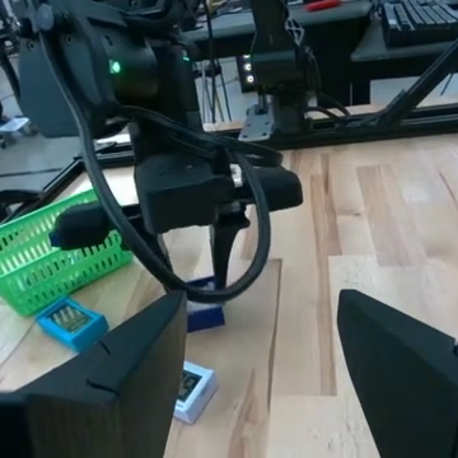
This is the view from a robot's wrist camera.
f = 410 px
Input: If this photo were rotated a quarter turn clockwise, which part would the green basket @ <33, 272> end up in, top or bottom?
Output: top
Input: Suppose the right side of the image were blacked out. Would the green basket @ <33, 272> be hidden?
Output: no
